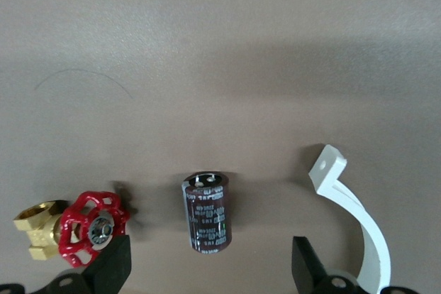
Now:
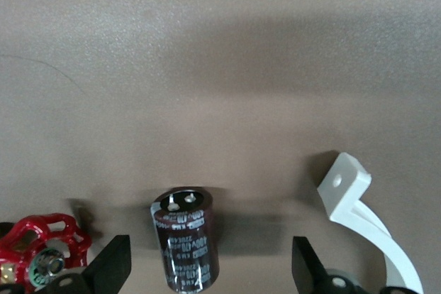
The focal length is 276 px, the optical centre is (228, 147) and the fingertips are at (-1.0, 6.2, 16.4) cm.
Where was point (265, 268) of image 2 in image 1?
[267, 237]
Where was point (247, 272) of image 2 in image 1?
[253, 240]
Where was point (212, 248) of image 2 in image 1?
[227, 218]
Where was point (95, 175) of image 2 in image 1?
[135, 162]
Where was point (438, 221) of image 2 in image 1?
[402, 200]
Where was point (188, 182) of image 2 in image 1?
[209, 167]
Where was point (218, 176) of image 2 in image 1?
[232, 163]
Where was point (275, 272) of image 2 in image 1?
[275, 240]
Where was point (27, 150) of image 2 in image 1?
[83, 141]
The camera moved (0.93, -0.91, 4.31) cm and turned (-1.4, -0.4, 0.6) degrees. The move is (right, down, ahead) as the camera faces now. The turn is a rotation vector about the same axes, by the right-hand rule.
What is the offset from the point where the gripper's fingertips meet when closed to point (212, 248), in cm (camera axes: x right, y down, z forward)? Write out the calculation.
In image 1: (227, 218)
Lens distortion: small
Corrected for the turn = (227, 218) rotated by (1.4, 0.4, -0.6) degrees = (230, 211)
Shift in y = 211 − 248 = -37 px
Pixels from centre = 211 − 147 = 64 px
Depth = (focal length × move down − pixels from centre × move ahead) / shift = (276 × (-0.91) − 64 × 4.31) / (-37) = (-251.16 − 275.84) / (-37) = -527 / (-37) = 14.2 cm
Right of the camera = (x − centre x) × depth / focal length = (212 − 228) × 14.2 / 276 = -0.8 cm
Down from the camera = (y − centre y) × depth / focal length = (248 − 147) × 14.2 / 276 = 5.2 cm
From the fingertips = (right, down, depth) − fingertips = (-0.8, 5.2, 14.2) − (-1.0, 6.2, 16.4) = (0.2, -1.0, -2.2) cm
Between the fingers? maybe
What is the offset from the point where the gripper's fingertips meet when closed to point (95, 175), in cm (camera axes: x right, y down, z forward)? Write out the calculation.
In image 1: (135, 162)
Lens distortion: small
Corrected for the turn = (135, 162) rotated by (1.4, 0.4, -0.6) degrees = (137, 156)
Shift in x = 137 − 95 = 42 px
Pixels from centre = 137 − 228 = -91 px
Depth = (focal length × move right − pixels from centre × move ahead) / shift = (276 × 0.93 − (-91) × 4.31) / 42 = (256.68 − (-392.21)) / 42 = 648.89 / 42 = 15.4 cm
Right of the camera = (x − centre x) × depth / focal length = (95 − 228) × 15.4 / 276 = -7.4 cm
Down from the camera = (y − centre y) × depth / focal length = (175 − 147) × 15.4 / 276 = 1.6 cm
From the fingertips = (right, down, depth) − fingertips = (-7.4, 1.6, 15.4) − (-1.0, 6.2, 16.4) = (-6.4, -4.6, -1.0) cm
Between the fingers? no
